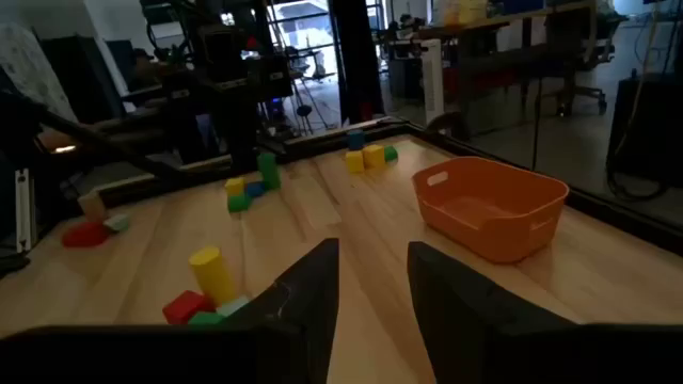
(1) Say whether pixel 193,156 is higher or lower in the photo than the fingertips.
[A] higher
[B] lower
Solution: A
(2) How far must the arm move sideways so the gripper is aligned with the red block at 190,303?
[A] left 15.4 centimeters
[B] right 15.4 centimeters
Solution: A
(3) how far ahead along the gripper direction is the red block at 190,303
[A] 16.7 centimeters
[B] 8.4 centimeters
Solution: A
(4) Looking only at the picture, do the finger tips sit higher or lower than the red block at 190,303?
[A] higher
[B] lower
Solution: A
